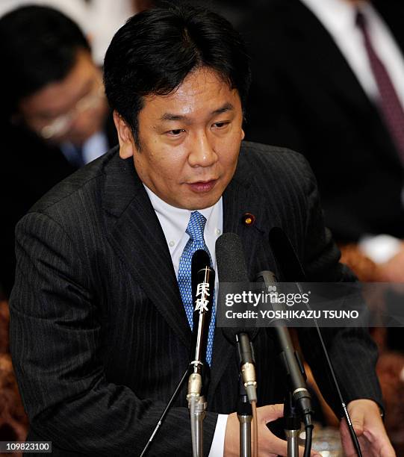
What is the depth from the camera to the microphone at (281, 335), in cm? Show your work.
Edge pixels: (265, 270), (307, 416)
Physical size across the line of sight: about 18.8 cm
Size in pixels = sqrt((307 - 265)^2 + (416 - 270)^2) = 152 px
Focal length: about 3300 px
Depth = focal length * physical size / size in pixels = 3300 * 18.8 / 152 = 408.2 cm
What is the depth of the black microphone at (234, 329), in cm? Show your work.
Edge pixels: (235, 233), (249, 403)
Physical size across the line of sight: about 21.4 cm
Size in pixels = sqrt((249 - 235)^2 + (403 - 233)^2) = 171 px
Depth = focal length * physical size / size in pixels = 3300 * 21.4 / 171 = 413.0 cm
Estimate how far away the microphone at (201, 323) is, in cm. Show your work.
Edge pixels: (202, 250), (202, 395)
Physical size across the line of sight: about 18.0 cm
Size in pixels = 395 - 250 = 145 px
Depth = focal length * physical size / size in pixels = 3300 * 18.0 / 145 = 409.7 cm
